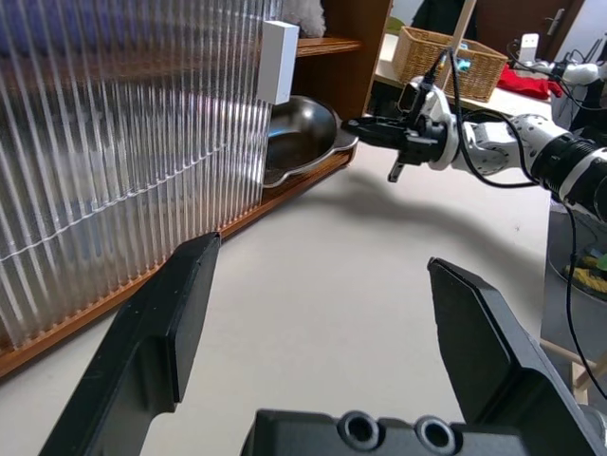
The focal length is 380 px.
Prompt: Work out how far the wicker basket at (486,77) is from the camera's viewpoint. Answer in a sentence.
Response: The range from the camera to the wicker basket at (486,77) is 100.9 centimeters.

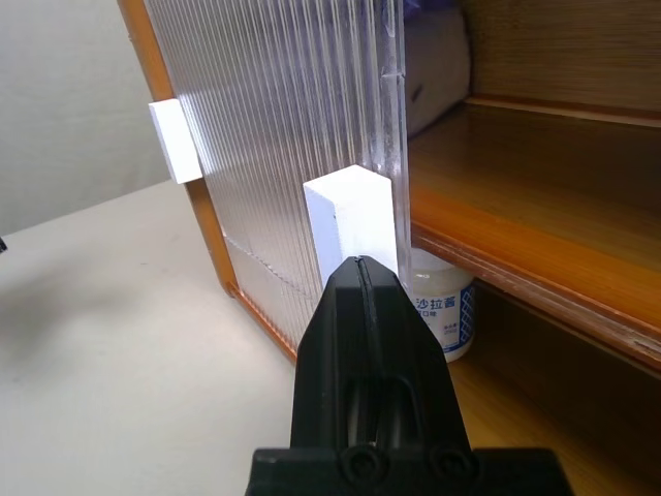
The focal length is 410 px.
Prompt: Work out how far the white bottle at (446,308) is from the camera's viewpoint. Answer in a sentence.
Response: The range from the camera to the white bottle at (446,308) is 24.4 centimeters.

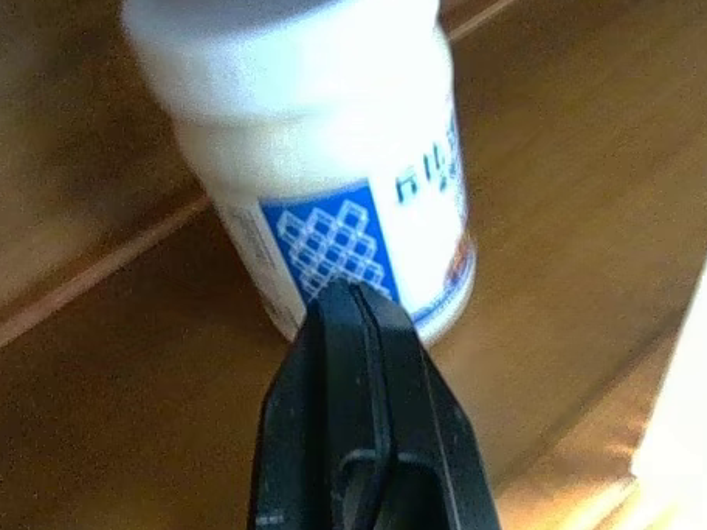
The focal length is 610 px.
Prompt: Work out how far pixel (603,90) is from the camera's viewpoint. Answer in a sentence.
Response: The range from the camera to pixel (603,90) is 21.5 centimeters.

